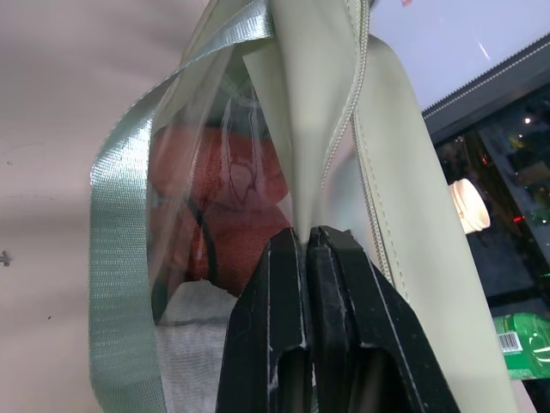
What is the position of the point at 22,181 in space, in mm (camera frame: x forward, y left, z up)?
(183, 135, 13)

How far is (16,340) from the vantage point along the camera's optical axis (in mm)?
153

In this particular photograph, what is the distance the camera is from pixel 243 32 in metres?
0.111

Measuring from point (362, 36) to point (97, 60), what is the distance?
8.62 inches

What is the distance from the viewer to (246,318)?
65 mm

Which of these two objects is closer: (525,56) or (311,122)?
(311,122)

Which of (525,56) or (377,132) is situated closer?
(377,132)

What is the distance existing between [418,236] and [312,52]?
67mm

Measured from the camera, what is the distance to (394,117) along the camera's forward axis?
0.411 feet

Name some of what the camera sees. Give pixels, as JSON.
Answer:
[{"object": "mint strap", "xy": [121, 216]}]

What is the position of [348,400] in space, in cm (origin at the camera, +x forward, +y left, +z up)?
(6.3, -1.4, -3.6)

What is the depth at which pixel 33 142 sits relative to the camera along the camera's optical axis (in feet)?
0.642

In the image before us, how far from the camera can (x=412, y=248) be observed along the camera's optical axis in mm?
109

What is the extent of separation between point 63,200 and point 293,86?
0.160m

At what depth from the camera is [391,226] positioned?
111 mm

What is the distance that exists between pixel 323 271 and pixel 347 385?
2.2 centimetres

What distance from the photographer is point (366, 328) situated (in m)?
0.061

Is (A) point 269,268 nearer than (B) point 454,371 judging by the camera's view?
Yes
